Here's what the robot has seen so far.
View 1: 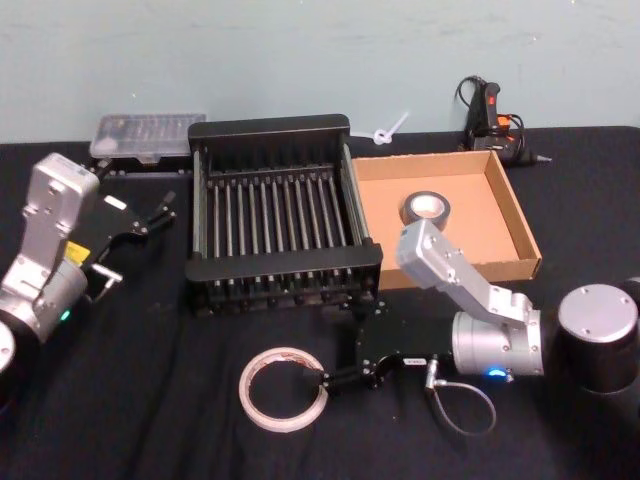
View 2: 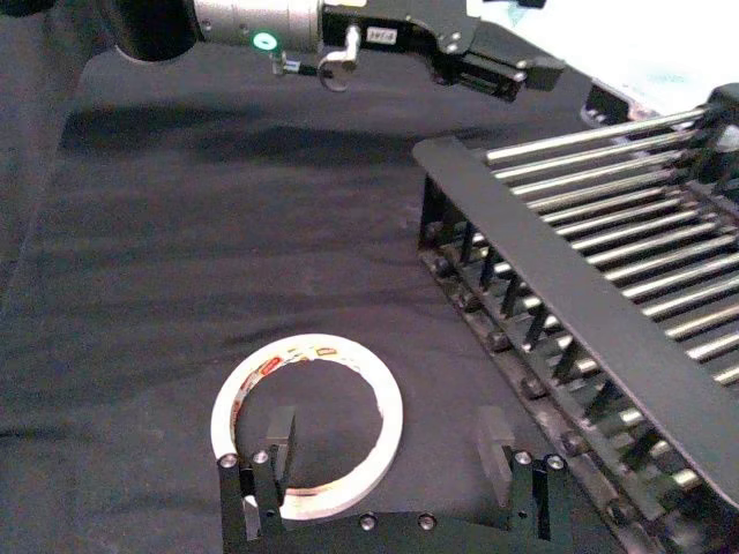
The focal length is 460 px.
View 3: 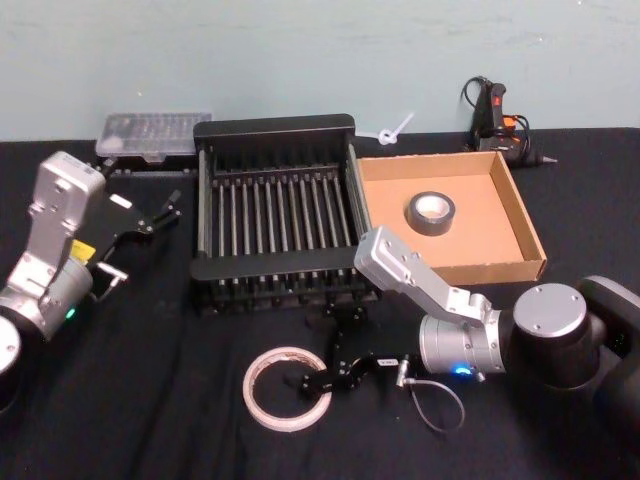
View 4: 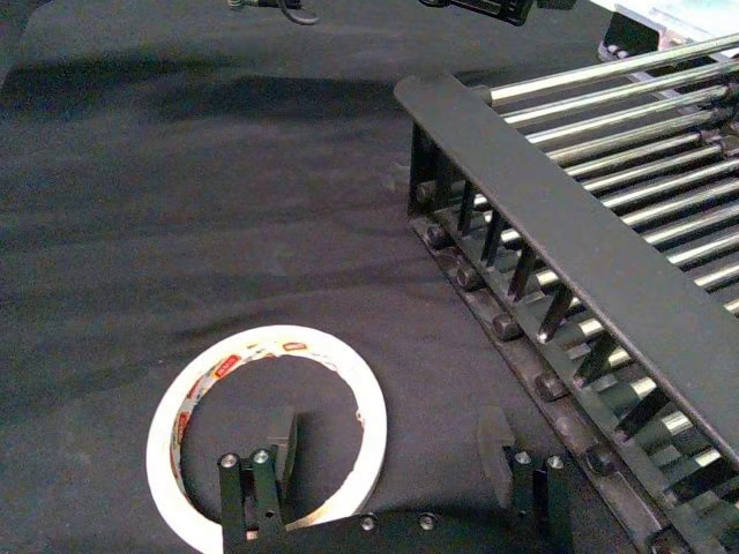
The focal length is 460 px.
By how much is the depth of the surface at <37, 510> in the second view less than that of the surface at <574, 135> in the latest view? 6.3 cm
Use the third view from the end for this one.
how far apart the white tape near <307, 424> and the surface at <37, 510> 12.0 cm
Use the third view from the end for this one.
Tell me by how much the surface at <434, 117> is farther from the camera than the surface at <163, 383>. 23.6 cm
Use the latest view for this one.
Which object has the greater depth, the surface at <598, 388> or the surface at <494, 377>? the surface at <494, 377>
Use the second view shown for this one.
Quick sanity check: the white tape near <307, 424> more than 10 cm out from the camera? yes
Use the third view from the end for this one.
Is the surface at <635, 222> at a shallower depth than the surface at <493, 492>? no
